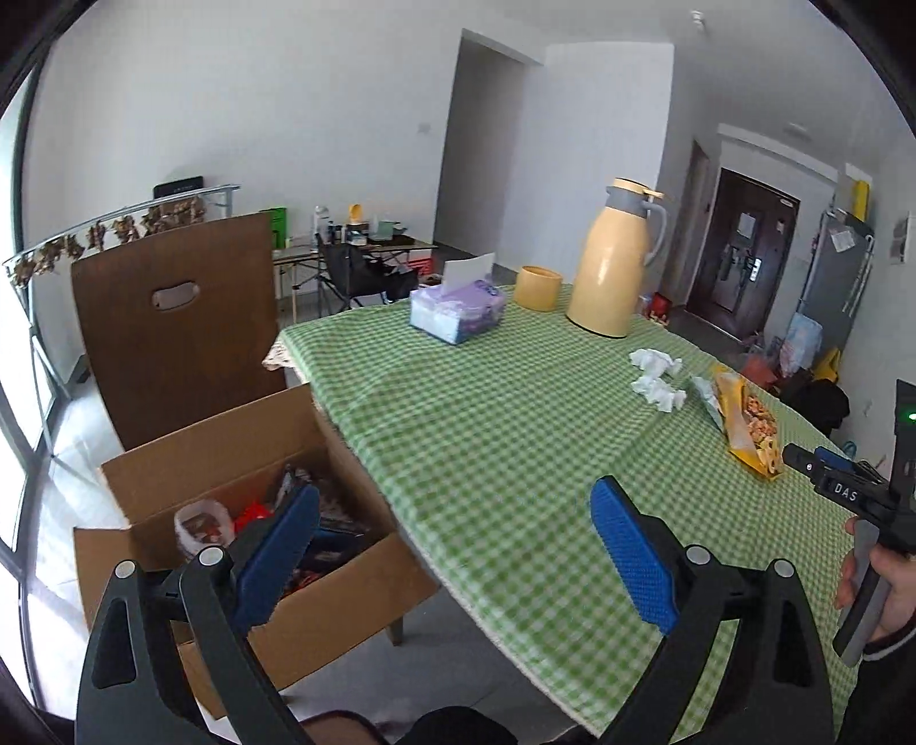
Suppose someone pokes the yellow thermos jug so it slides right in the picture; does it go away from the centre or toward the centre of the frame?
away from the centre
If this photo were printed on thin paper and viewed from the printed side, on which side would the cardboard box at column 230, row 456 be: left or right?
left
